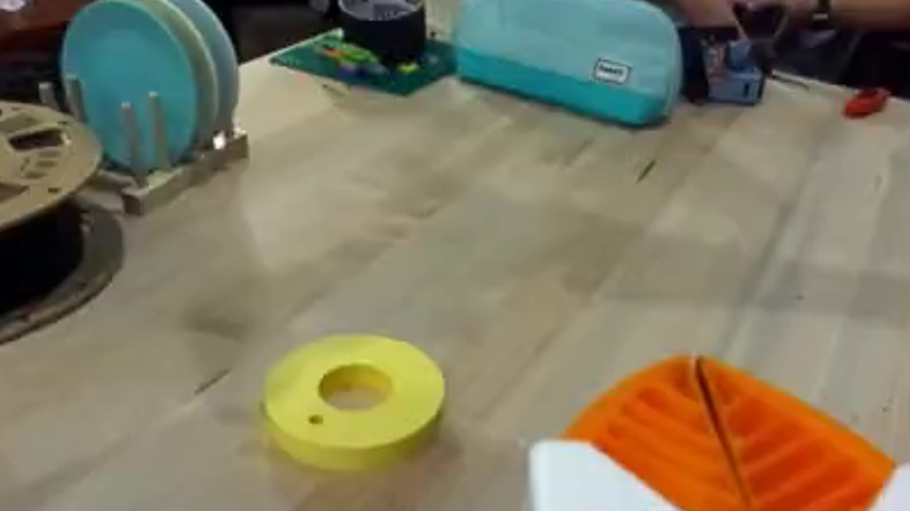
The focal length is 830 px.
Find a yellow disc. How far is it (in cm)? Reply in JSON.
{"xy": [356, 386], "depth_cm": 43.2}
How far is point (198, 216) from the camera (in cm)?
57.9
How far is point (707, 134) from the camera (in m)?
0.763
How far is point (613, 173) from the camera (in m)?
0.680
